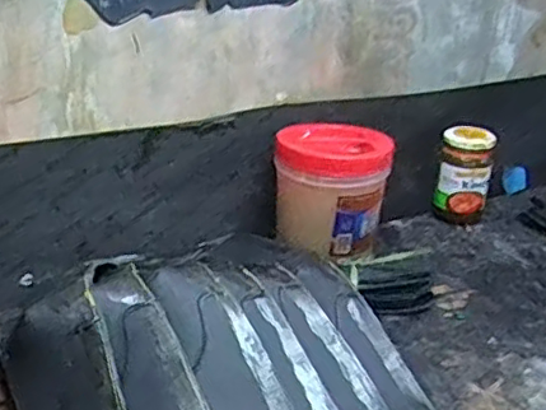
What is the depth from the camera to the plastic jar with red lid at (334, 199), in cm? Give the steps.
Edges: (334, 123), (334, 259)
True size across the view ≈ 14.8 cm
Apparent size = 259 - 123 = 136 px
Focal length ≈ 740 px
Depth = focal length · true size / apparent size = 740 · 14.8 / 136 = 80.5 cm
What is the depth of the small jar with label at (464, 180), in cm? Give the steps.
Edges: (471, 125), (455, 223)
True size across the view ≈ 12.3 cm
Apparent size = √((471 - 455)² + (223 - 125)²) = 99 px
Depth = focal length · true size / apparent size = 740 · 12.3 / 99 = 91.9 cm
